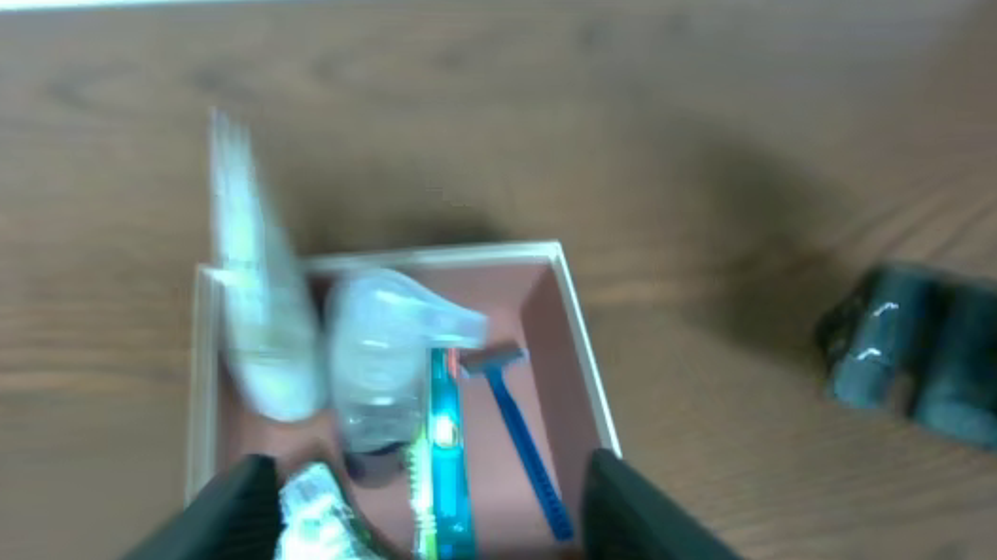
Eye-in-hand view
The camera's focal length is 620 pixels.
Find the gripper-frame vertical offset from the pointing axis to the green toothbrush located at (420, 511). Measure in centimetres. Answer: 20 down
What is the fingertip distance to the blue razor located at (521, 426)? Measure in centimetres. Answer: 30
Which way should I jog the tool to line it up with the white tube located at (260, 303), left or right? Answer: left
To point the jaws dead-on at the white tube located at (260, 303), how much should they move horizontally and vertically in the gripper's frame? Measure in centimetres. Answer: 5 left; 3 down
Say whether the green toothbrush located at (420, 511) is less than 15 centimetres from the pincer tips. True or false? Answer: false
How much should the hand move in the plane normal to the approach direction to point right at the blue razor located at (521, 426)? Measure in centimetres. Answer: 7 right; 18 down
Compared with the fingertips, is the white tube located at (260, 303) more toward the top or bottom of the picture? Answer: top
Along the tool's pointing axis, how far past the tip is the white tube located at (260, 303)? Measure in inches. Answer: 4
